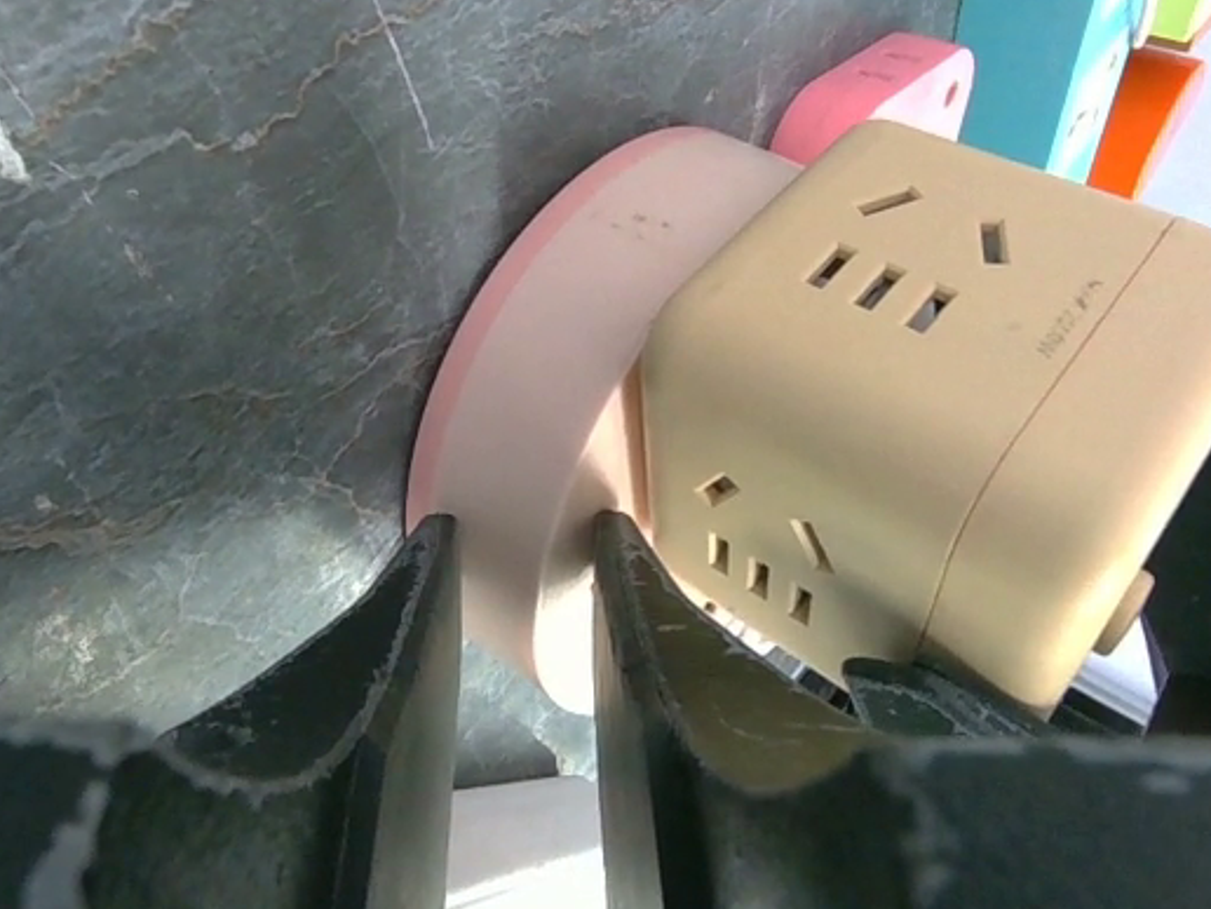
Suppose I flip the picture like a mirror. Where does the beige plug at (951,355) land relative to the pink round socket at (529,442): left or right? left
Which side of the image, left or right, is farther from the beige plug at (951,355)? left
